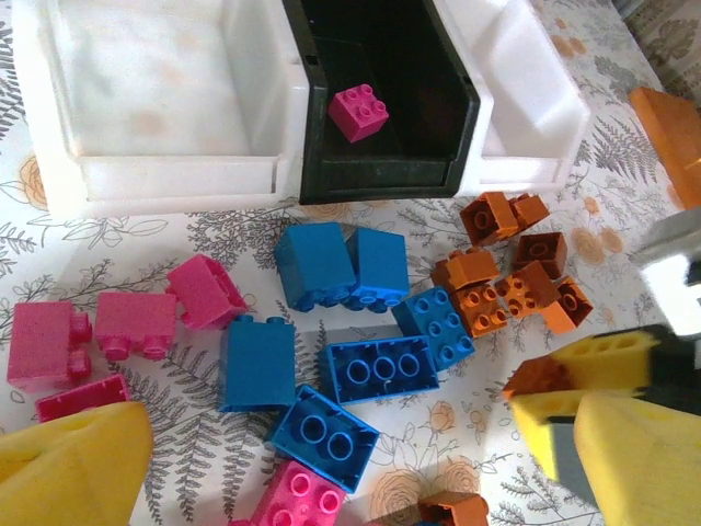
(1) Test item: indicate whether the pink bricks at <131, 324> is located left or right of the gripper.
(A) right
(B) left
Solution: (B) left
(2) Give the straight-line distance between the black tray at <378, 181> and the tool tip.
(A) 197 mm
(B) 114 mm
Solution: (A) 197 mm
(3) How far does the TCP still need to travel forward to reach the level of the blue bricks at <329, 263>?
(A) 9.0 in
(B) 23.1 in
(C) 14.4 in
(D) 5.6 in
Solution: (D) 5.6 in
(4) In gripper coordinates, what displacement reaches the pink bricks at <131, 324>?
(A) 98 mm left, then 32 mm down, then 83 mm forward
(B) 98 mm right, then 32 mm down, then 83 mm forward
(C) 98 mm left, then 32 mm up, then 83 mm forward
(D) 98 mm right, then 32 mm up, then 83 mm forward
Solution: (A) 98 mm left, then 32 mm down, then 83 mm forward
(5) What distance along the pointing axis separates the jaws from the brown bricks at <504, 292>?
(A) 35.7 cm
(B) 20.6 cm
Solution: (B) 20.6 cm
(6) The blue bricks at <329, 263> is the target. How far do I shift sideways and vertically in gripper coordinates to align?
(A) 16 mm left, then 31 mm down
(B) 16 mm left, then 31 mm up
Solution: (A) 16 mm left, then 31 mm down
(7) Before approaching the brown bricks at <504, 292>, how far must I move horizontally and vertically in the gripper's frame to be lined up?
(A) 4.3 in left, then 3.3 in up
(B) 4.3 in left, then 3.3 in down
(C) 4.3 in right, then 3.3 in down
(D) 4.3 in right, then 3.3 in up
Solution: (C) 4.3 in right, then 3.3 in down
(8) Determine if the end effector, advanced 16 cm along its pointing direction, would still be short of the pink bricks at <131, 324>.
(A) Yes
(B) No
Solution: (B) No
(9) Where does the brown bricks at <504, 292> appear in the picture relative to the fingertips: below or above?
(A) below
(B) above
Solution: (B) above
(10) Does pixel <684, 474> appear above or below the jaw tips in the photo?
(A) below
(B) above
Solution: (A) below
